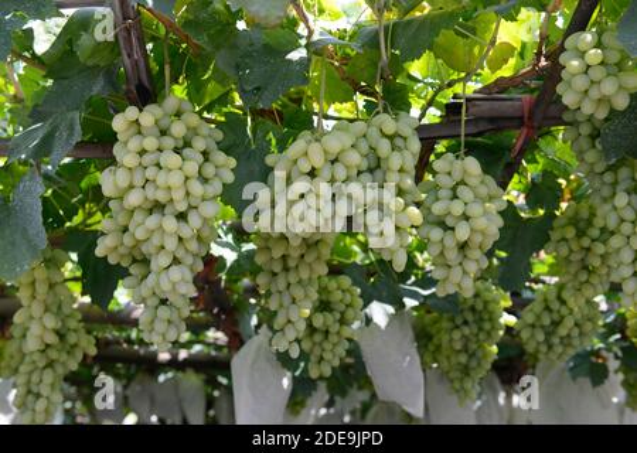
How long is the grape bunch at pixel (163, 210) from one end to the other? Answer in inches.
11 in.
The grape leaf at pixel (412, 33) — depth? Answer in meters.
1.65 m.
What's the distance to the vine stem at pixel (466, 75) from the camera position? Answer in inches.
65 in.
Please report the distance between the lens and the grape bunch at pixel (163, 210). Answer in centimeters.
152 cm.
